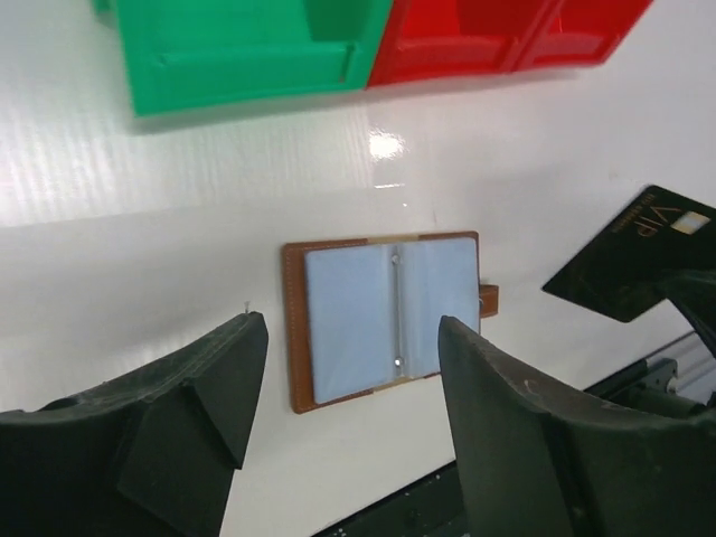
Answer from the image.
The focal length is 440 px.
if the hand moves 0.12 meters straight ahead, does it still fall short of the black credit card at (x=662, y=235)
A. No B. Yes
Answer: A
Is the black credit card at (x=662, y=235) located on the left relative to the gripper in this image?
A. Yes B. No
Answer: B
